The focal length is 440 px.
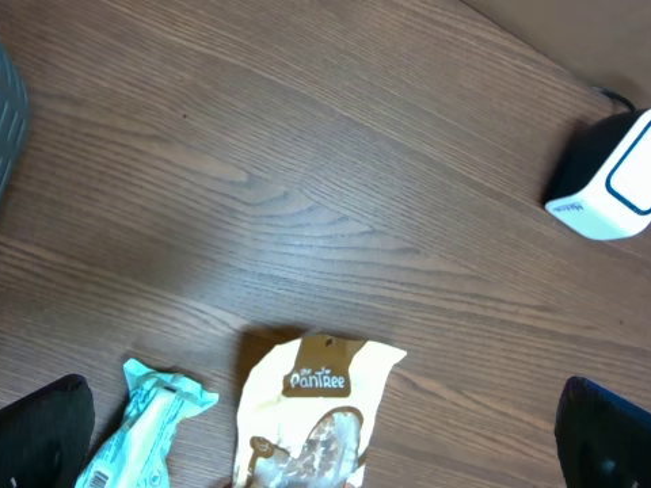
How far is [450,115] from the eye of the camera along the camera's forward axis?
0.458 m

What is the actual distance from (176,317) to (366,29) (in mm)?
324

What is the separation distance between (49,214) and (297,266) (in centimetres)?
21.1

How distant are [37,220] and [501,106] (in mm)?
459

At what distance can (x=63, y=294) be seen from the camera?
354 mm

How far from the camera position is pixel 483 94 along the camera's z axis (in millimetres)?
469

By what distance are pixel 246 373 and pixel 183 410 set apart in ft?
0.204

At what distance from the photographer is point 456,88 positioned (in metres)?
0.459

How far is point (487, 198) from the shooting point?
47.6 centimetres

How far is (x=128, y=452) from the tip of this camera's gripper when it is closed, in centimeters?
30.3

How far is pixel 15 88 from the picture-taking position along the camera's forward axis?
28.8 cm

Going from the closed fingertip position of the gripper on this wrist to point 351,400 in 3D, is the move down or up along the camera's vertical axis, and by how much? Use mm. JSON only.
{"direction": "down", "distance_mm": 106}

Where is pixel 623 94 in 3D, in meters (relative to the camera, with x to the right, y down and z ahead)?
(0.339, -0.171, 0.502)

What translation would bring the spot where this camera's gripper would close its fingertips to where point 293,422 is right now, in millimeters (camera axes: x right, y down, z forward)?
(-26, 121, 286)

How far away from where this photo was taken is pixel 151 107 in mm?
369

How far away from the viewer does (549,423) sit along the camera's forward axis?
514 millimetres

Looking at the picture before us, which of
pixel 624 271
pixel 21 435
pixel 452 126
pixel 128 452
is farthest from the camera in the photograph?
pixel 624 271

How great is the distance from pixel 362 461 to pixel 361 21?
1.388 feet

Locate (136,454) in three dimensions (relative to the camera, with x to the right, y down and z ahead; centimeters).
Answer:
(-14.4, 16.0, 32.9)

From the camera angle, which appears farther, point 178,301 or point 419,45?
point 419,45

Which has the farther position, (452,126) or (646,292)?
(646,292)

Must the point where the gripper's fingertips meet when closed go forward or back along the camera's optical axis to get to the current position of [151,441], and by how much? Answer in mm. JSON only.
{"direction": "forward", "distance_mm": 240}

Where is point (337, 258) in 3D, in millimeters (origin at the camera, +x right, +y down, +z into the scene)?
(11, 14, 426)

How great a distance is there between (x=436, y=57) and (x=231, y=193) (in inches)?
9.90

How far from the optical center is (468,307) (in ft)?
1.554

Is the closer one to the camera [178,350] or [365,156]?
[178,350]

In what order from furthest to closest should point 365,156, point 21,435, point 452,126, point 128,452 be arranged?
point 452,126 → point 365,156 → point 128,452 → point 21,435
